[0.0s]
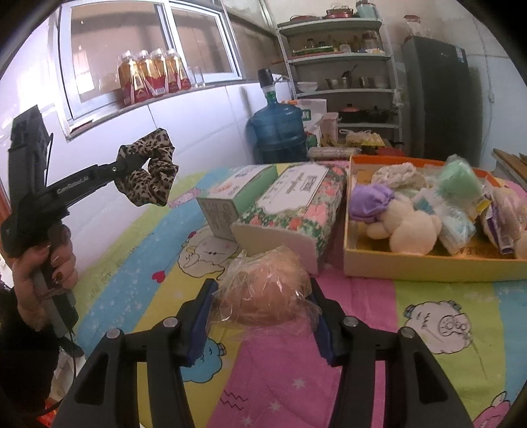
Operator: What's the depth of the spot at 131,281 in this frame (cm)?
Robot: 24.5 centimeters
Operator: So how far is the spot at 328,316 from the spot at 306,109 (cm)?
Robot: 134.5 centimeters
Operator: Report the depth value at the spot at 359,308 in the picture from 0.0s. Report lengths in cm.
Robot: 14.3 centimeters
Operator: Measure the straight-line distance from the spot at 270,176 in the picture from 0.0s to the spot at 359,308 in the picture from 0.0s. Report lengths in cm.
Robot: 18.2 centimeters
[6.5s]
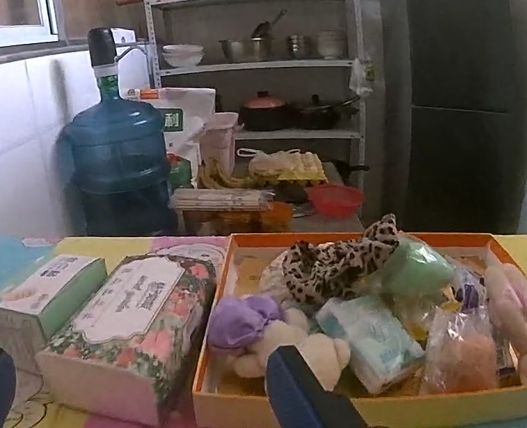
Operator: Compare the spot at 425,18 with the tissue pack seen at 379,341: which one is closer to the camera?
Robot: The tissue pack seen at 379,341
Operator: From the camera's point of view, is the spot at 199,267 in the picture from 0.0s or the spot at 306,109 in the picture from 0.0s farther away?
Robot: The spot at 306,109 in the picture from 0.0s
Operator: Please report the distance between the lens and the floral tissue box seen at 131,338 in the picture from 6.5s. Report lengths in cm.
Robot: 24.9 centimeters
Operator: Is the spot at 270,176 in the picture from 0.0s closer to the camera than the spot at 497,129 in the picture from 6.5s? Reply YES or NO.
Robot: YES
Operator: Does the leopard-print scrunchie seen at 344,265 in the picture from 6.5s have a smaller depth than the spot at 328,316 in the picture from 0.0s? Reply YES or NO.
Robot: NO
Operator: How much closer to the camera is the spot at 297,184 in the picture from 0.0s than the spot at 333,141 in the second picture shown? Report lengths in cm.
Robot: 193.3 centimeters
